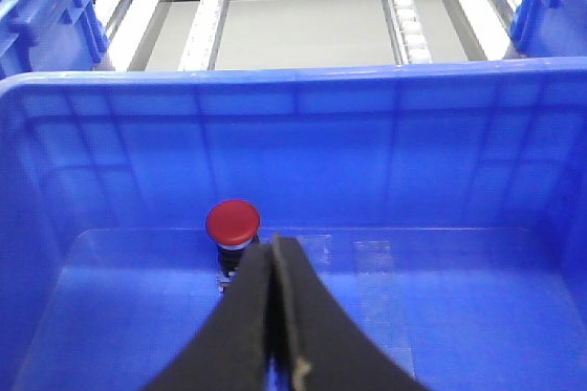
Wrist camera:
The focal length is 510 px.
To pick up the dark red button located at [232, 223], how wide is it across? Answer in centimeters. About 3.8 cm
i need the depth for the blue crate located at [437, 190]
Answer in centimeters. About 41.1 cm
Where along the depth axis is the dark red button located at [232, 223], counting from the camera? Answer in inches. About 14.5 in
